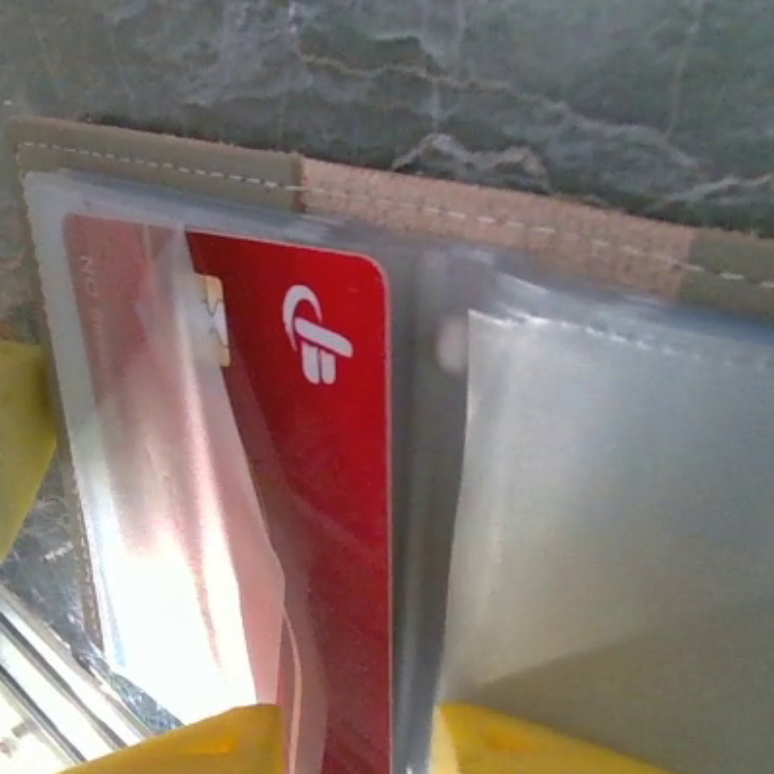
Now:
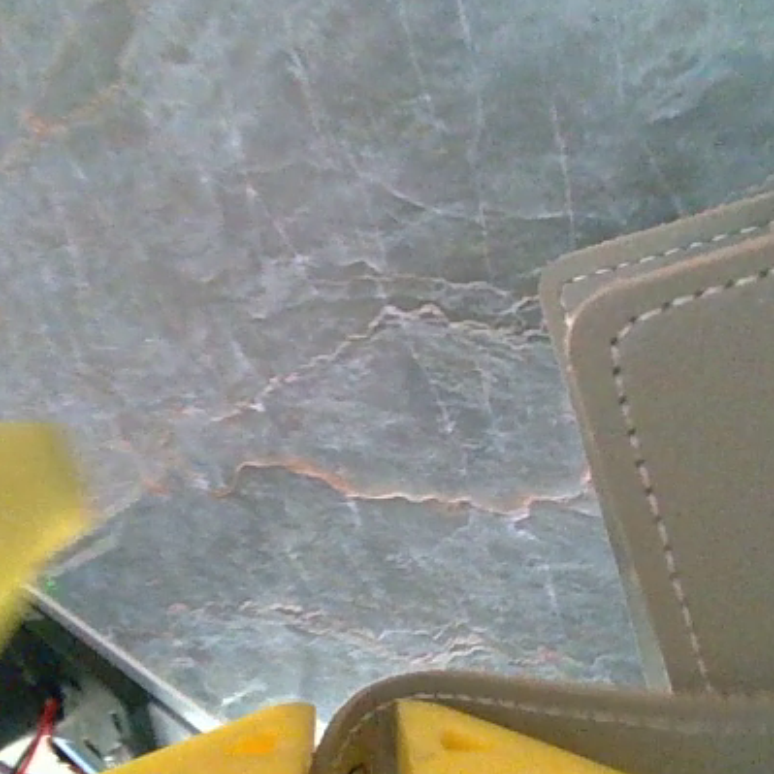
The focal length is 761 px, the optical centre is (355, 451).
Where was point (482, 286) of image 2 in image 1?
[645, 136]
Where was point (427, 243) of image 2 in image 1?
[560, 27]
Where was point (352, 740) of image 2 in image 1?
moved
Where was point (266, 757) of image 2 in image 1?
on the gripper
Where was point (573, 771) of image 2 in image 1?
on the gripper
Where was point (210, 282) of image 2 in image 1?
[124, 22]
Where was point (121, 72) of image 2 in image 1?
out of view
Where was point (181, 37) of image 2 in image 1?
out of view
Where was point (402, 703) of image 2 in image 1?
on the gripper
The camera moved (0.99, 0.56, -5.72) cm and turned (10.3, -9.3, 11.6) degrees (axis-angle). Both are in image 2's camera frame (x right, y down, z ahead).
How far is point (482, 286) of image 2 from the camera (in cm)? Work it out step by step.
Same point in image 1: (645, 136)
Lens distortion: small
Corrected for the turn = (645, 136) rotated by (-10.3, 9.3, -11.6) degrees = (713, 207)
Shift in x = 713 − 482 = 231 px
Pixels from centre = 713 − 355 = 358 px
Depth = (focal length × move right − pixels from centre × move ahead) / shift = (761 × 0.99 − 358 × (-5.72)) / 231 = (753.39 − (-2047.76)) / 231 = 2801.15 / 231 = 12.1 cm
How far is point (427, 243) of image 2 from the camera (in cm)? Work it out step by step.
Same point in image 1: (560, 27)
Lens distortion: small
Corrected for the turn = (560, 27) rotated by (-10.3, 9.3, -11.6) degrees = (600, 134)
Shift in x = 600 − 427 = 173 px
Pixels from centre = 600 − 355 = 245 px
Depth = (focal length × move right − pixels from centre × move ahead) / shift = (761 × 0.99 − 245 × (-5.72)) / 173 = (753.39 − (-1401.4)) / 173 = 2154.79 / 173 = 12.5 cm
